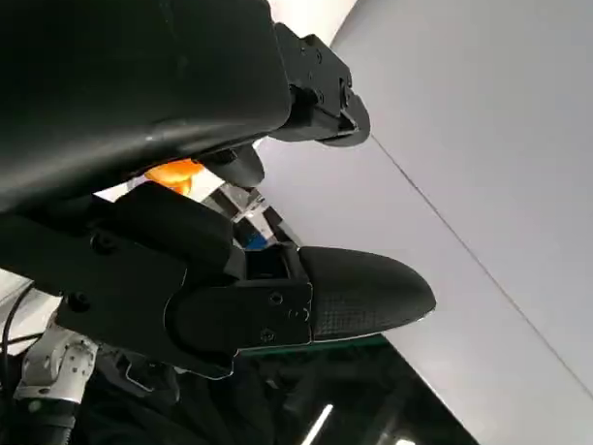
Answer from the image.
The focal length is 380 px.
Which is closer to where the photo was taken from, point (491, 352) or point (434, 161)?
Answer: Point (434, 161)
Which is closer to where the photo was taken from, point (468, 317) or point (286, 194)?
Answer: Point (468, 317)
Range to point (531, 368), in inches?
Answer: 25.2 inches
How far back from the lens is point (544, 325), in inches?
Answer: 23.0 inches
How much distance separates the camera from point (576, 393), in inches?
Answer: 24.1 inches
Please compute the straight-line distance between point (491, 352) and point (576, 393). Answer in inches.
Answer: 5.1 inches
